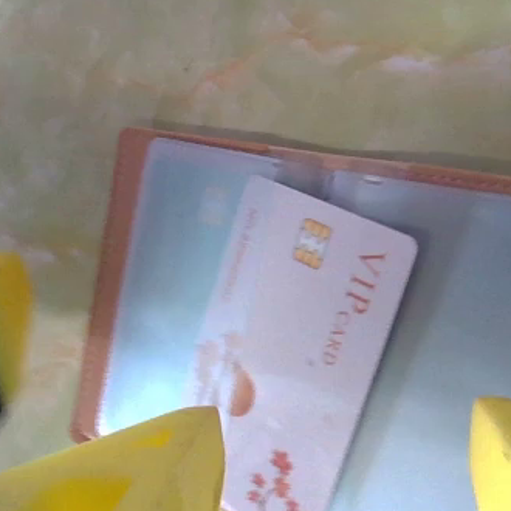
The lateral offset of the white credit card at pixel (x=307, y=332) from the gripper fingertips is 0.9 cm to the left.
Moving straight along its axis, the tool tip reaches the level of the white credit card at pixel (x=307, y=332) after 5.8 cm.
